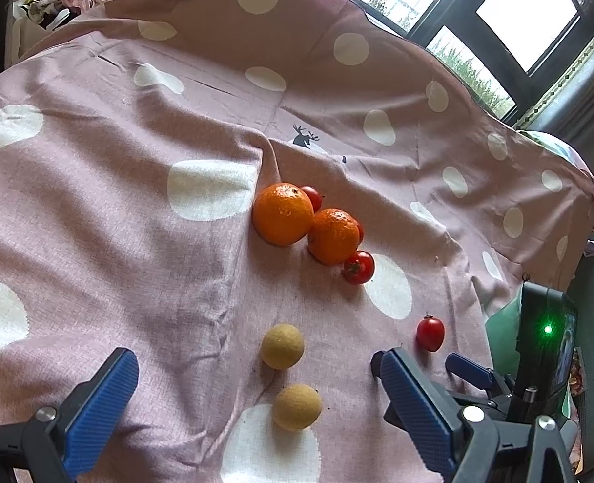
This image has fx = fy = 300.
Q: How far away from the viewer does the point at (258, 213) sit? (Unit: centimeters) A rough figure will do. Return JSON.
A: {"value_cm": 21}
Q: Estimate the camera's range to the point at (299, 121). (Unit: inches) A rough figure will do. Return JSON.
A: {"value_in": 15}
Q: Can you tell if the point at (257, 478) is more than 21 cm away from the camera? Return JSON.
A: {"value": false}
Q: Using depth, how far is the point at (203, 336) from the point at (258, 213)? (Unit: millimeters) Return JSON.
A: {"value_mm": 102}
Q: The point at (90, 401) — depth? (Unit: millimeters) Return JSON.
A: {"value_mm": 62}
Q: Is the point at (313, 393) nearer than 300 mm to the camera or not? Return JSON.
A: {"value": true}
